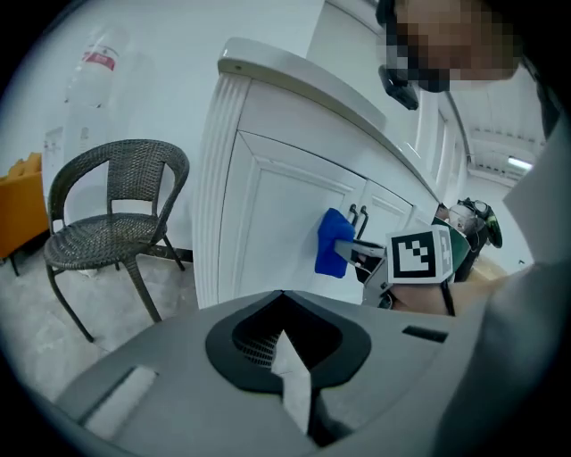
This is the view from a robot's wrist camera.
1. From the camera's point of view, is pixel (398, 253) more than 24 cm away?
no
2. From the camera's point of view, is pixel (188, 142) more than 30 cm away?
yes
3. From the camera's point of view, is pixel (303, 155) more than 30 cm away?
no
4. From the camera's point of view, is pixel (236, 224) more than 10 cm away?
yes
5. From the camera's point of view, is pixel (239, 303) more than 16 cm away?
no
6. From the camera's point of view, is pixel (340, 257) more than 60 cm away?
no
